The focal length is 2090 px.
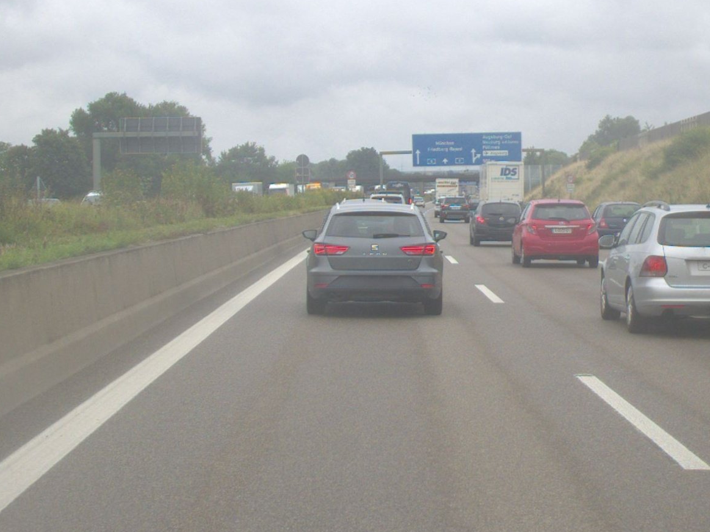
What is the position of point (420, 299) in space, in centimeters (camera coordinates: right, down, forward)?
(77, 39, 2463)

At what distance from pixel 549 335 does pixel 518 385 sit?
612 centimetres

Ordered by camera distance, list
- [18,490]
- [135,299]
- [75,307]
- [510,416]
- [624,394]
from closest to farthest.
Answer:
[18,490], [510,416], [624,394], [75,307], [135,299]

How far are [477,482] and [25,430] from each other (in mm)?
3555

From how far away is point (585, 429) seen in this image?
13.6 meters

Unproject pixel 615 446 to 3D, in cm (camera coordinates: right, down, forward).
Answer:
(160, 110, 1282)

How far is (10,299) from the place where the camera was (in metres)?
14.6

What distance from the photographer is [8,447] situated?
41.3 feet

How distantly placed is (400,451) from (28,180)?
13.7 meters

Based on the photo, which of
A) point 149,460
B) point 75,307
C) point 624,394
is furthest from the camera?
point 75,307

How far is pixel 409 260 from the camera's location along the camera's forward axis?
24.5 metres

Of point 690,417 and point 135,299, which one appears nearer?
point 690,417

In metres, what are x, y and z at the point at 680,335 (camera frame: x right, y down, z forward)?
(3.42, 0.73, 21.95)

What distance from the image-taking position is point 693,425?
1401 cm

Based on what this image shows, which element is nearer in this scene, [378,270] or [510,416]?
[510,416]

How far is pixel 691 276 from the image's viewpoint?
21.4m

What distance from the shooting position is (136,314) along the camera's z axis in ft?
69.3

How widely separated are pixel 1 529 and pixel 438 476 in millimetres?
2674

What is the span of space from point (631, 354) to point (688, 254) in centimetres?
170

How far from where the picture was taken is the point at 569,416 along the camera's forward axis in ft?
47.9

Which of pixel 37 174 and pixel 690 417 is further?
pixel 37 174

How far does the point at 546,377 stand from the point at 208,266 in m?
12.6

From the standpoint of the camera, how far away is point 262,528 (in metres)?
9.63
